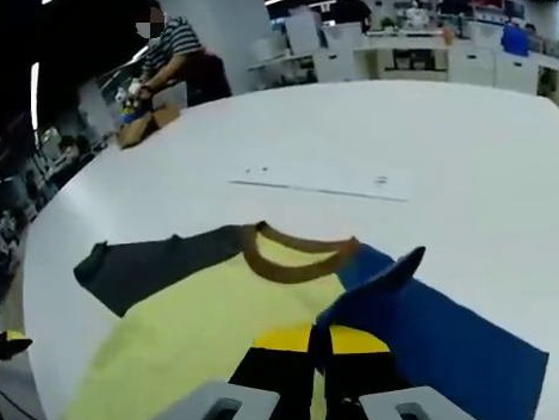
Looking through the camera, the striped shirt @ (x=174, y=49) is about 1155mm away.
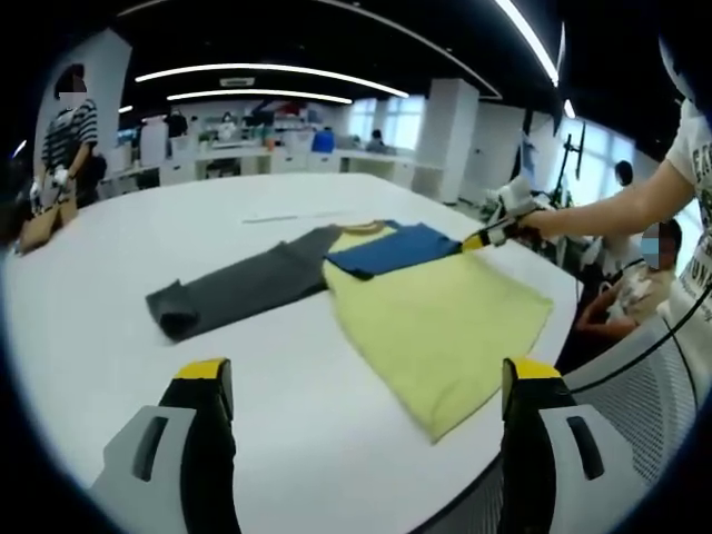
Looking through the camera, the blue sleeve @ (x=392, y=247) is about 446mm away.
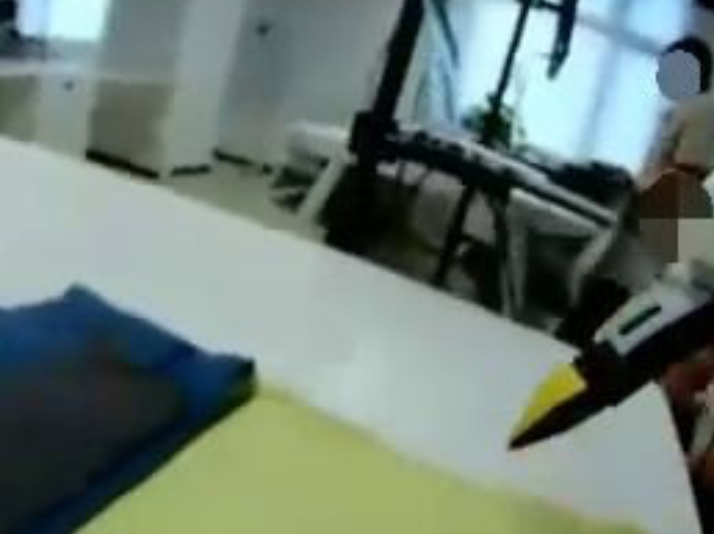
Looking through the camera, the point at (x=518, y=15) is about 1653mm away.
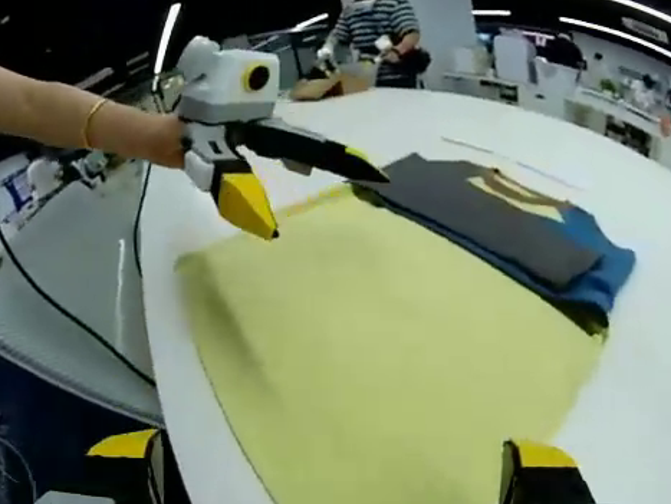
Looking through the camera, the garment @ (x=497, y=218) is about 293mm away.
